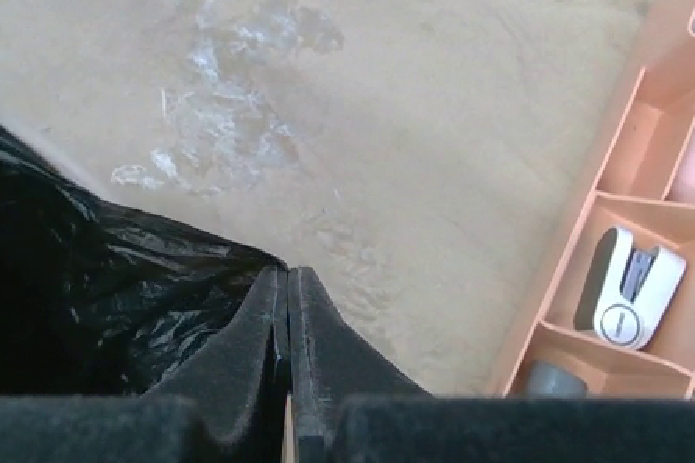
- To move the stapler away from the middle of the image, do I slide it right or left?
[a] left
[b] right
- b
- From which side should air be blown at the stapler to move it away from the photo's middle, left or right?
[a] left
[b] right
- a
